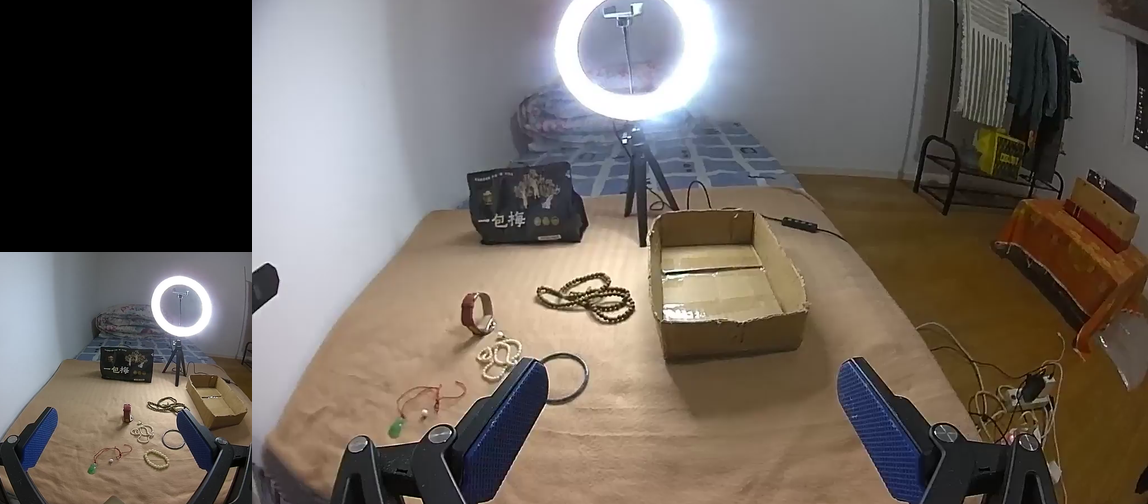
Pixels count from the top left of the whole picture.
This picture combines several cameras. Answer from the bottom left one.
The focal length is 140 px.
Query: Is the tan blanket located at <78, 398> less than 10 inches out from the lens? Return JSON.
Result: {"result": false}
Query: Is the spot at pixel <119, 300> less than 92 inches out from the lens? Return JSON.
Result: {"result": true}
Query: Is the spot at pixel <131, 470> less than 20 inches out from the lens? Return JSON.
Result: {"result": true}
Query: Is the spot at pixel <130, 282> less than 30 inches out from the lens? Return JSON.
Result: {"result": false}
